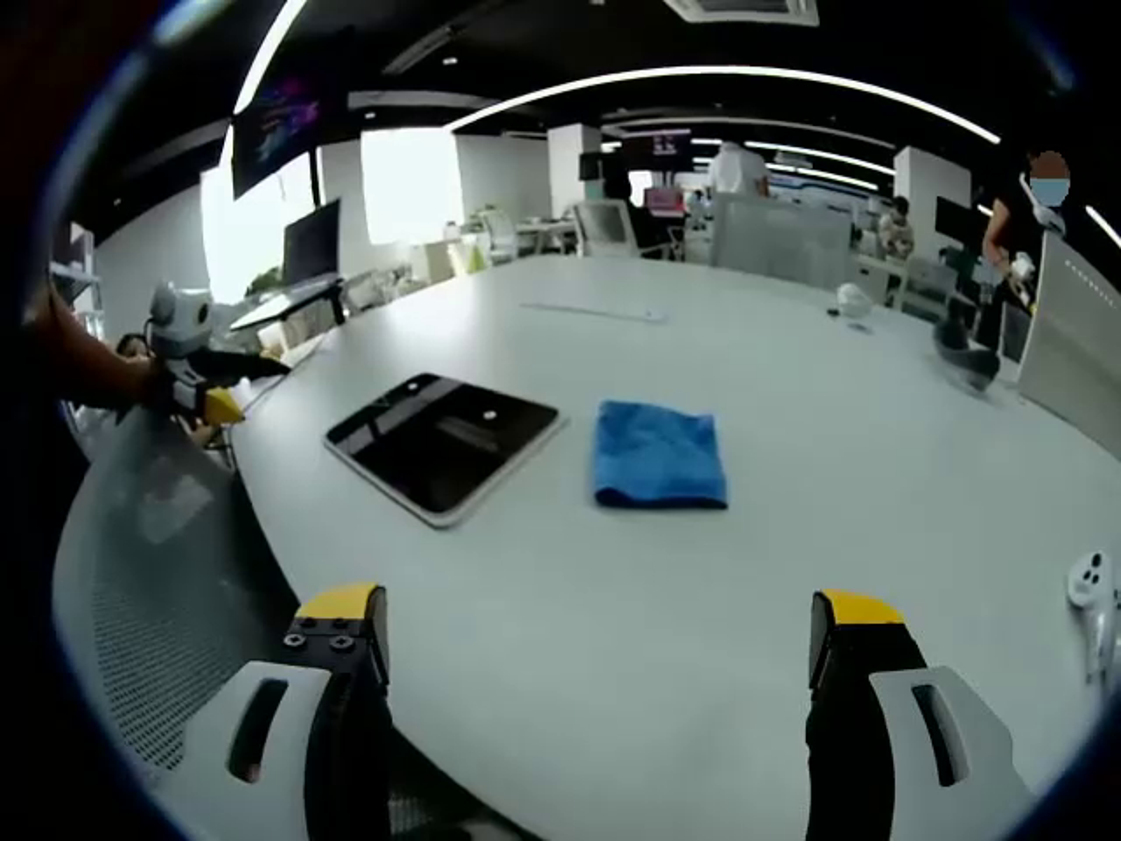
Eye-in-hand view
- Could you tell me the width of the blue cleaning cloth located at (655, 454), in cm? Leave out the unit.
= 9.5
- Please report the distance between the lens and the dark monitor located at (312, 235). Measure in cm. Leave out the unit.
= 75.6
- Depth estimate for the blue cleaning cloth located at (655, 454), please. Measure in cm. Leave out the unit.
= 27.3
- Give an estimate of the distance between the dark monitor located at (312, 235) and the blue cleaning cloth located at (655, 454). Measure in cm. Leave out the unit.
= 114.7
